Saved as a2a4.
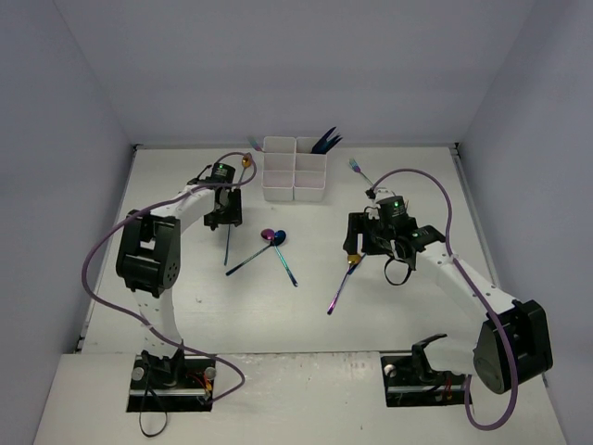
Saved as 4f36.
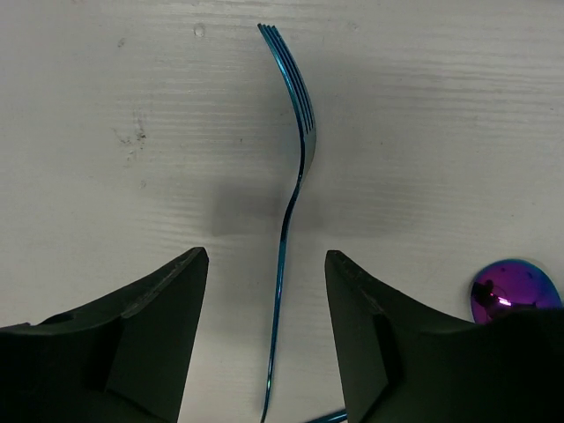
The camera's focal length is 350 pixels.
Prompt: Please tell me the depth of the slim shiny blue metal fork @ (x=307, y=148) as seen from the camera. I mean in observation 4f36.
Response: It's roughly 14.1 cm from the lens.

